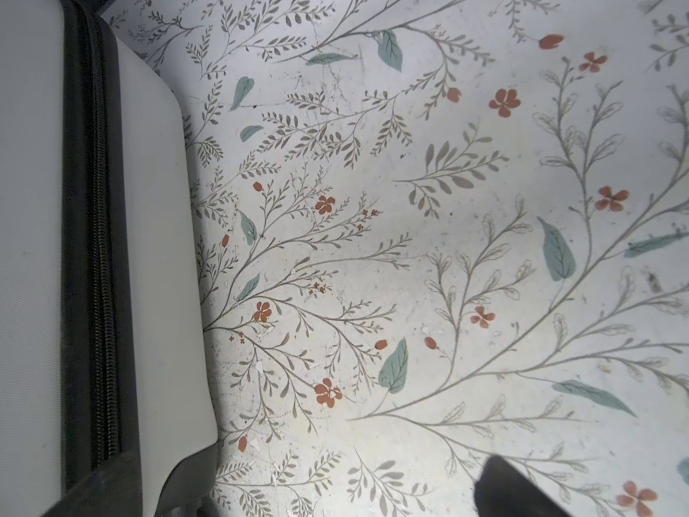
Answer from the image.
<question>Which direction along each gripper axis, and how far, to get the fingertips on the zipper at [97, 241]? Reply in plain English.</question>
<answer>Move the gripper 11.7 centimeters to the left, 1.4 centimeters up and 12.7 centimeters forward.</answer>
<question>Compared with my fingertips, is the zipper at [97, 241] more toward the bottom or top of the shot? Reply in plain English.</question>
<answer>The zipper at [97, 241] is closer to the top edge than the fingertips.</answer>
